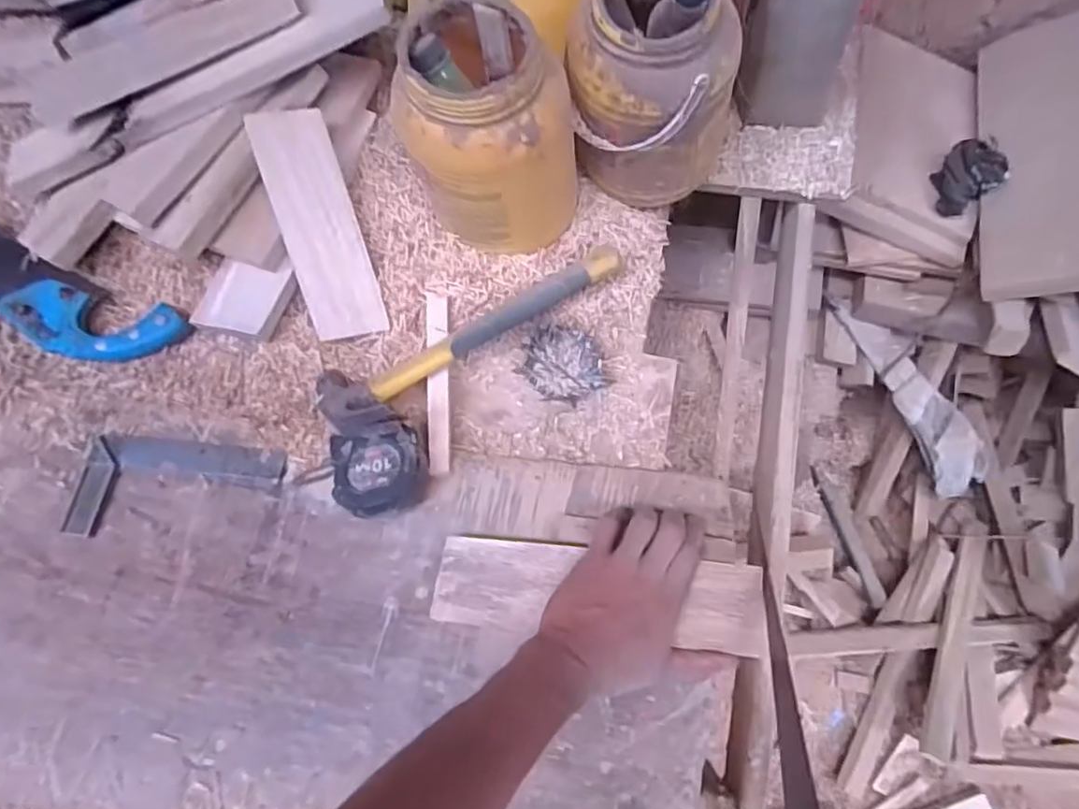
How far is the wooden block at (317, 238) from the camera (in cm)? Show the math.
Opposite edges: (278, 110), (357, 337)
Real span ≈ 24.5 cm
Span in the image = sqrt((357 - 278)^2 + (337 - 110)^2) = 240 px
Focal length ≈ 610 px
Distance from the camera = focal length * real span / span in the image = 610 * 24.5 / 240 = 62.3 cm
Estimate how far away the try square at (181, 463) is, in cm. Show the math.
Opposite edges: (64, 518), (288, 460)
Real span ≈ 22.1 cm
Span in the image = sqrt((288 - 64)^2 + (518 - 460)^2) = 231 px
Distance from the camera = focal length * real span / span in the image = 610 * 22.1 / 231 = 58.4 cm
